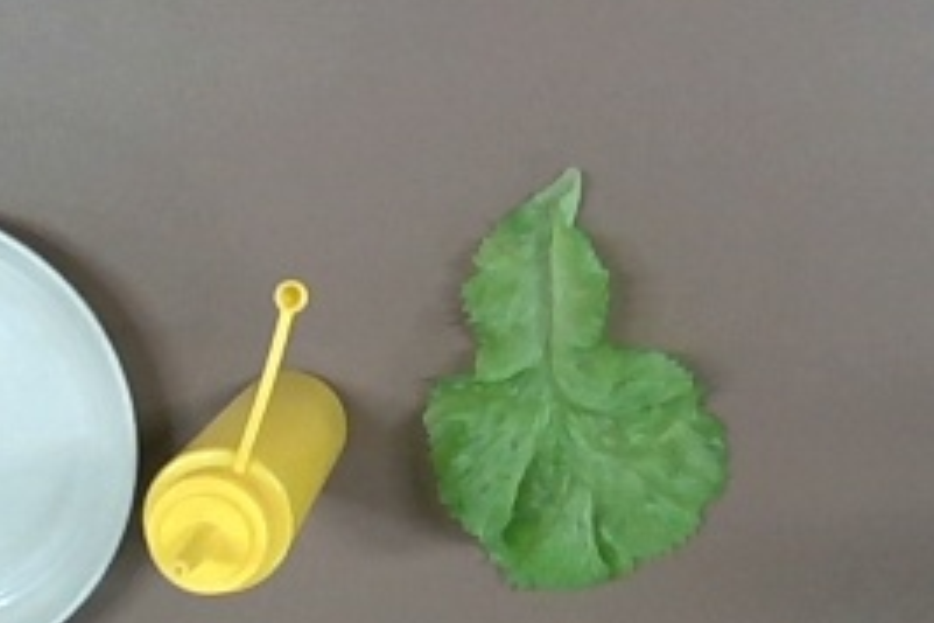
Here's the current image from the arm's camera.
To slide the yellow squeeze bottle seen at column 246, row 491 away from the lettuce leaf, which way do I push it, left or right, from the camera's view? left
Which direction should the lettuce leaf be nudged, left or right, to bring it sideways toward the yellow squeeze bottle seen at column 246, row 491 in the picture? left
